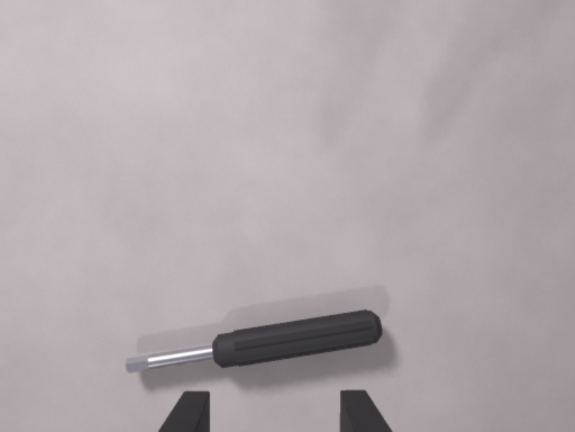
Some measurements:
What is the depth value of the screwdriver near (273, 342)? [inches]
8.7 in
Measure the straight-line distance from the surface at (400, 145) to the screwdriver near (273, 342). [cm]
10.6 cm
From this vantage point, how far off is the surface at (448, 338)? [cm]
24.1 cm
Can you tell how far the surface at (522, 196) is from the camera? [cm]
24.2 cm
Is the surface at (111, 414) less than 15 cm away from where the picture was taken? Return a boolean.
False
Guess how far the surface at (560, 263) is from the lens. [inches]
9.6 in
